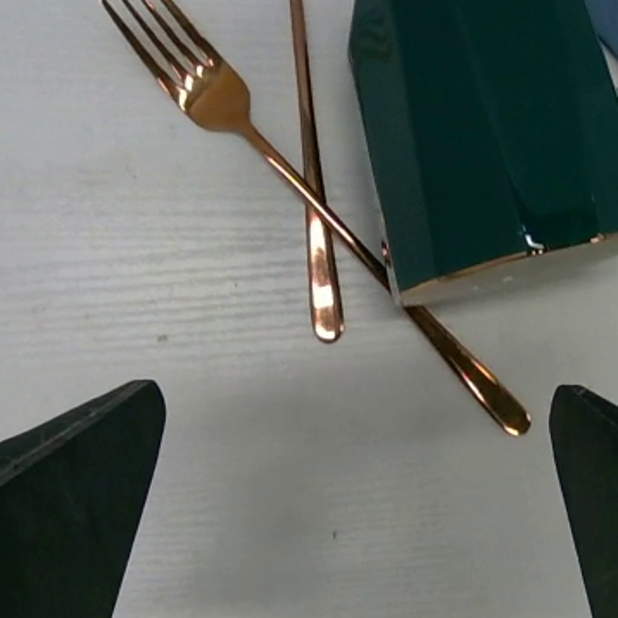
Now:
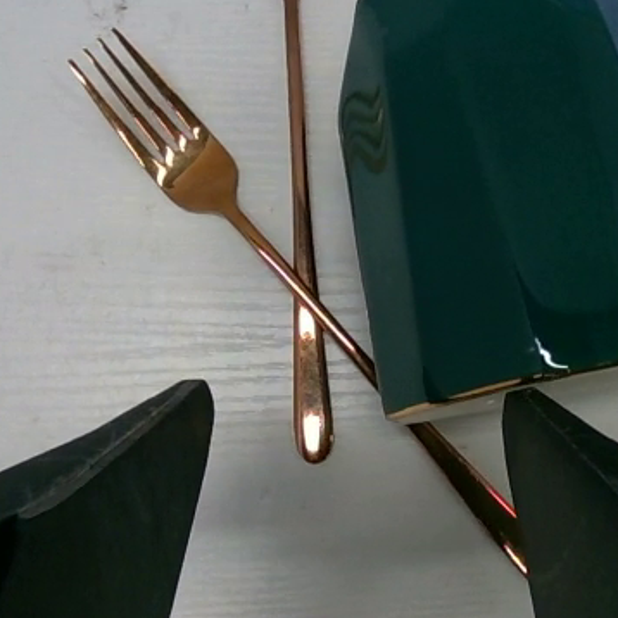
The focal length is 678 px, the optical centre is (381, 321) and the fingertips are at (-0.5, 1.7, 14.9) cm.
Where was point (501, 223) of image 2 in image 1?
[493, 137]
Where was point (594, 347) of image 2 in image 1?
[565, 231]
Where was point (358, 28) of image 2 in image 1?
out of view
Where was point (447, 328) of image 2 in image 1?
[451, 220]
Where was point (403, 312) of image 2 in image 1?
[412, 209]
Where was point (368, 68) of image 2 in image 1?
[376, 4]
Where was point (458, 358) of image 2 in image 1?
[460, 242]
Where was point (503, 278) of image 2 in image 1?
[495, 180]
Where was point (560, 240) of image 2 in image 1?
[539, 150]
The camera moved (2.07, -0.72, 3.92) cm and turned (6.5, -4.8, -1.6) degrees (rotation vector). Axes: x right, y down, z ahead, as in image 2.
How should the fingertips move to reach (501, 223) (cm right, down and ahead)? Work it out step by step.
Match in image 1: (493, 137)
Lens distortion: small
With the camera's turn undone = (493, 137) rotated by (-6.5, 4.8, 1.6) degrees = (553, 219)
Shift in x = 553 - 501 = 52 px
Pixels from centre = 553 - 381 = 172 px
Depth = (focal length * move right - pixels from centre * move ahead) / shift = (678 * 2.07 - 172 * 3.92) / 52 = (1403.46 - 674.24) / 52 = 729.22 / 52 = 14.0 cm
Right of the camera = (x - centre x) * depth / focal length = (501 - 381) * 14.0 / 678 = 2.5 cm
Down from the camera = (y - centre y) * depth / focal length = (223 - 321) * 14.0 / 678 = -2.0 cm
From the fingertips = (right, down, depth) - fingertips = (2.5, -2.0, 14.0) - (-0.5, 1.7, 14.9) = (3.0, -3.7, -0.9) cm
If I closed now, would that point be between the fingertips? no
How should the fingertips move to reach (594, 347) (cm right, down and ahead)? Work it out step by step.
Match in image 1: (565, 231)
Lens distortion: small
With the camera's turn undone = (565, 231) rotated by (-6.5, 4.8, 1.6) degrees = (627, 313)
Shift in y = 313 - 347 = -34 px
Pixels from centre = 313 - 321 = -8 px
Depth = (focal length * move down - pixels from centre * move ahead) / shift = (678 * (-0.72) - (-8) * 3.92) / (-34) = (-488.16 - (-31.36)) / (-34) = -456.8 / (-34) = 13.4 cm
Right of the camera = (x - centre x) * depth / focal length = (594 - 381) * 13.4 / 678 = 4.2 cm
Down from the camera = (y - centre y) * depth / focal length = (347 - 321) * 13.4 / 678 = 0.5 cm
From the fingertips = (right, down, depth) - fingertips = (4.2, 0.5, 13.4) - (-0.5, 1.7, 14.9) = (4.7, -1.2, -1.5) cm
If I closed now, would that point be between the fingertips? no
